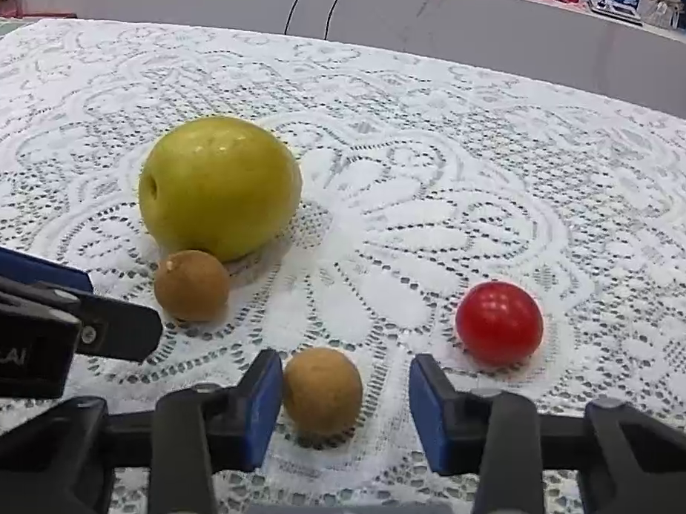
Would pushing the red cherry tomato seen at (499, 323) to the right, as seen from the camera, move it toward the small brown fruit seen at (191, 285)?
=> No.
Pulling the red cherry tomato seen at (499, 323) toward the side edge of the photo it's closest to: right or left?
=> Right.
